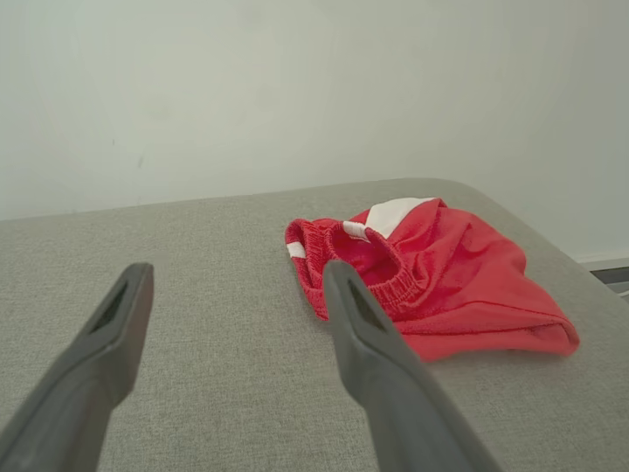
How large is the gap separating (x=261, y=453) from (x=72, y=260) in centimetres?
24.9

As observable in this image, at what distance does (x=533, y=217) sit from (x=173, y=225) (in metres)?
0.644

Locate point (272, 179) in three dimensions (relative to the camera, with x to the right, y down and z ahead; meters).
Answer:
(-0.066, -0.088, 0.663)

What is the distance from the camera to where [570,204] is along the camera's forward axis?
31.81 inches

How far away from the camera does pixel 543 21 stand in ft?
2.069

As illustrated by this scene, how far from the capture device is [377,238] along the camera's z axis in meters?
0.313

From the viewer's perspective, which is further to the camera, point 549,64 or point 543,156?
point 543,156

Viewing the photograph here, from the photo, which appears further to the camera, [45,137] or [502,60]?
[502,60]

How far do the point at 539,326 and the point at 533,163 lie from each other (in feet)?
1.741

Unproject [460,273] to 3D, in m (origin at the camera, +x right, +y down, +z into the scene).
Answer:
(0.103, 0.026, 0.326)

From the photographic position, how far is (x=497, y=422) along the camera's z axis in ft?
0.839

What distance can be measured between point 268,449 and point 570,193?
29.53 inches

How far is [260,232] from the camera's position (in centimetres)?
41.3

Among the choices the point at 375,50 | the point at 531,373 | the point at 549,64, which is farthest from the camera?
the point at 549,64

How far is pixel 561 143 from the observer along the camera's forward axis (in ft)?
2.424

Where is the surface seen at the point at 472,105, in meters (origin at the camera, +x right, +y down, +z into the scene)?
(0.231, -0.194, 0.671)

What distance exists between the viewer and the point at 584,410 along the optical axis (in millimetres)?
266

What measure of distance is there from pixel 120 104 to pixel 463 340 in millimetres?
513

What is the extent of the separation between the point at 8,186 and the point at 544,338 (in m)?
0.676

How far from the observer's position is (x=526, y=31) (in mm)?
634

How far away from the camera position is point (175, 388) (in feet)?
0.843

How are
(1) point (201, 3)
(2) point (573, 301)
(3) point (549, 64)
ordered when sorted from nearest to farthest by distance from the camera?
(2) point (573, 301), (1) point (201, 3), (3) point (549, 64)

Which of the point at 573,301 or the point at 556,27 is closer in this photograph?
the point at 573,301
